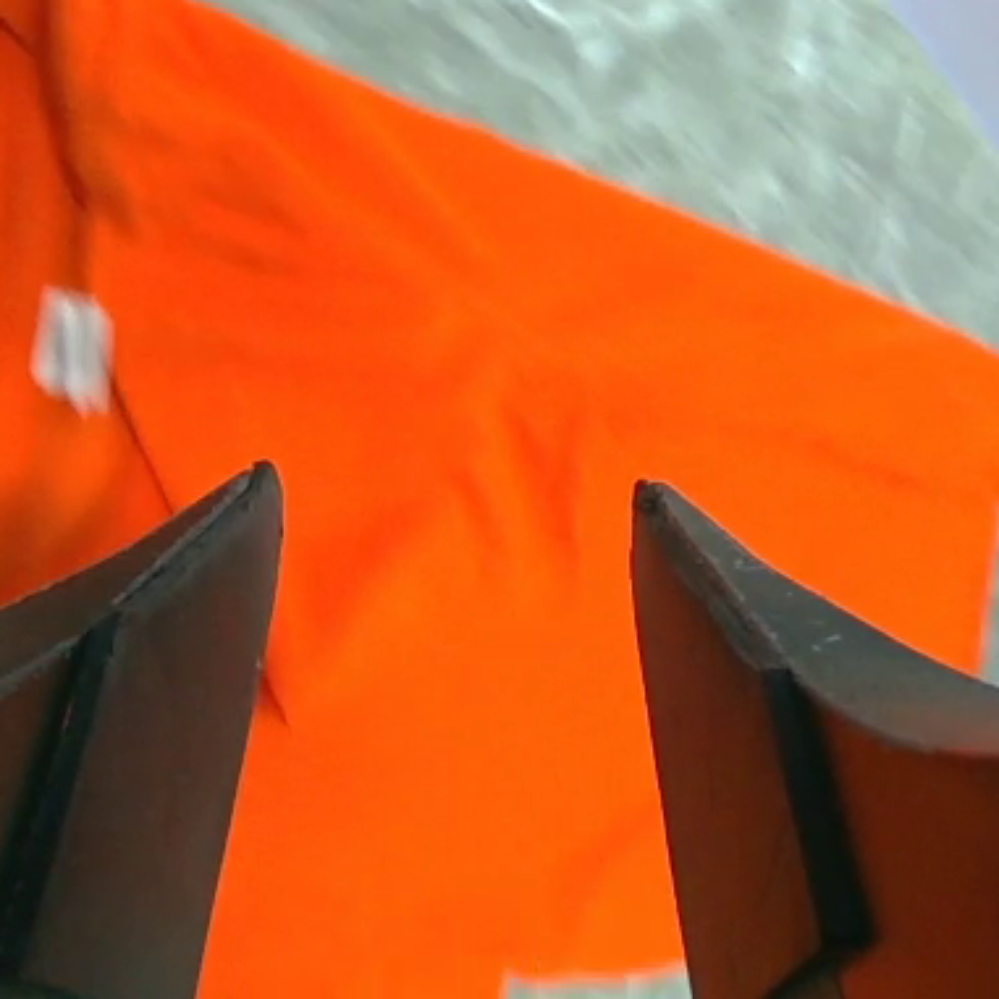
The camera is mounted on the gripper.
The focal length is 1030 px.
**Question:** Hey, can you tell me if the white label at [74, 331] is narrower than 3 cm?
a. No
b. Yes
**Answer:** b

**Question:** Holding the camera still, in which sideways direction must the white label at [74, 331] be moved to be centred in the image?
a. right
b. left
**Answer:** a

